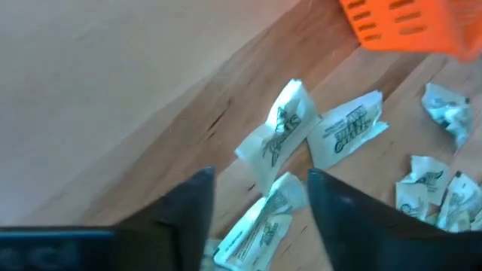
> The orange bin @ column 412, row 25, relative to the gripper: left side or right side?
Right
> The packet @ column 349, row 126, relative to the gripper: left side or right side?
Right
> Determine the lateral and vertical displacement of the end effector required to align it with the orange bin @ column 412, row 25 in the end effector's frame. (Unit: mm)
Right: 70 mm, up: 66 mm
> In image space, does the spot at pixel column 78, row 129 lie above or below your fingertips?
Above
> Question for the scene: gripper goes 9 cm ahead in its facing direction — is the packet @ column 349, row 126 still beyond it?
No
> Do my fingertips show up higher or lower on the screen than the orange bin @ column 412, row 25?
Lower
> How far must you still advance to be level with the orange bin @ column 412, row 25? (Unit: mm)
29 mm
